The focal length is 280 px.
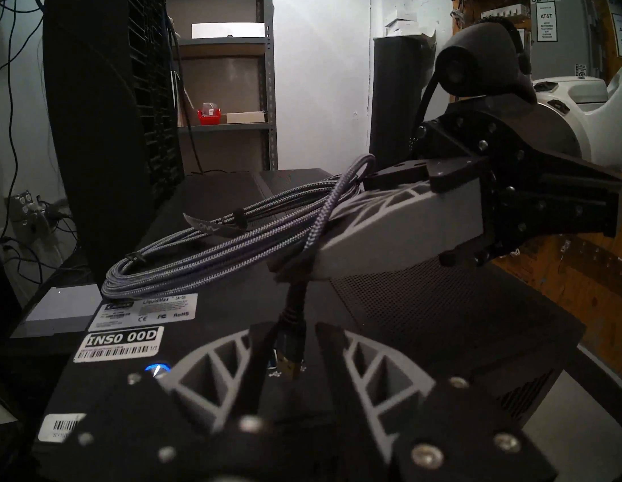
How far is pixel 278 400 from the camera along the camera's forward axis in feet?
0.394

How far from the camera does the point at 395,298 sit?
0.195 metres

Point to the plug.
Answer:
(291, 351)

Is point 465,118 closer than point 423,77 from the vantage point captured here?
Yes

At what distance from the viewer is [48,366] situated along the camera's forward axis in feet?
1.812

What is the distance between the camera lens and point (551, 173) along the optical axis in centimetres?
10.5

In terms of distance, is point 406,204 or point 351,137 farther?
point 351,137

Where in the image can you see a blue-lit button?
[155,368]

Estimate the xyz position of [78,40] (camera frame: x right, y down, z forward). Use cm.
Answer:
(-32.0, -28.4, 29.5)

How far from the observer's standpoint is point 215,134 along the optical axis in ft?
5.028

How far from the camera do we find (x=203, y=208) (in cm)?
39.3

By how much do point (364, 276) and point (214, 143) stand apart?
5.158 ft

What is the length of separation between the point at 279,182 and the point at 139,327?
43.2 centimetres

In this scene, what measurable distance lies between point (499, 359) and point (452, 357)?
0.027 m

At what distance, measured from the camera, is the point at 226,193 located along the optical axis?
47.5 cm

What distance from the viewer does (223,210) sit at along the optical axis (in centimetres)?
38.3

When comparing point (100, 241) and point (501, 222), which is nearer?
point (501, 222)

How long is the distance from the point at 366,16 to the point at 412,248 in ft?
6.502

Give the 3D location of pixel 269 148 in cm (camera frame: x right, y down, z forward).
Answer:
(-22.0, -49.7, 147.2)
